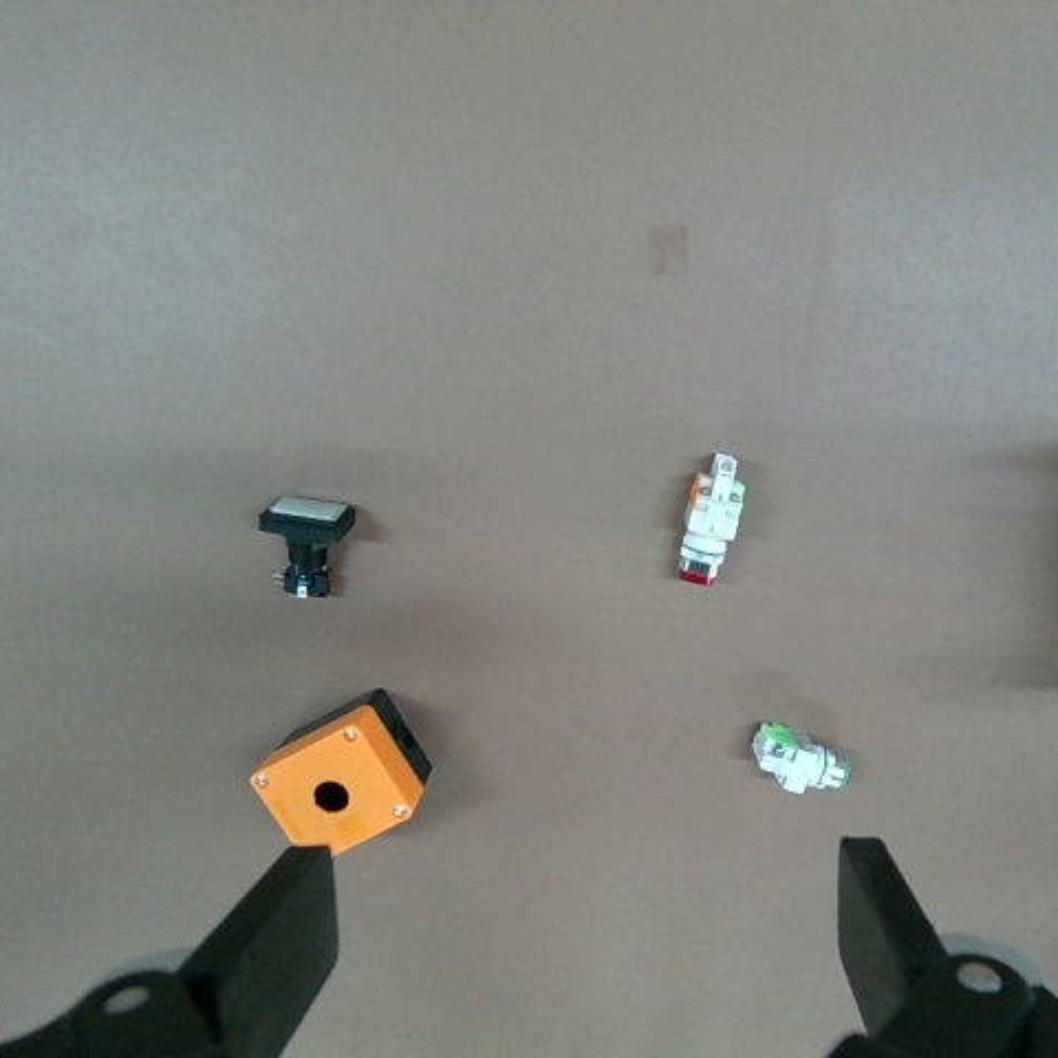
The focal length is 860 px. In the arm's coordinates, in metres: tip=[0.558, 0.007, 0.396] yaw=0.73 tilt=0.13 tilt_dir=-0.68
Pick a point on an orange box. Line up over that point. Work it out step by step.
Orange box: pixel (347, 776)
Going straight down, the gripper lands at: (616, 502)
Error right in the image ≈ -0.169 m
Error up in the image ≈ -0.155 m
Image right, in the arm's axes = (cos(yaw), sin(yaw)) = (cos(0.73), sin(0.73)) = (0.745, 0.667)
Image up, in the arm's axes = (-sin(yaw), cos(yaw)) = (-0.667, 0.745)
Move = error right · image right + error up · image up = -0.169 · (0.745, 0.667) + (-0.155) · (-0.667, 0.745) = (-0.023, -0.228) m
Goal = tip + move = (0.558, 0.007) + (-0.023, -0.228) = (0.535, -0.221) m
Length of the move = √((-0.023)² + (-0.228)²) = 0.229 m
Lined up before the move (within 0.02 m)? 0.229 ≥ 0.02, so no
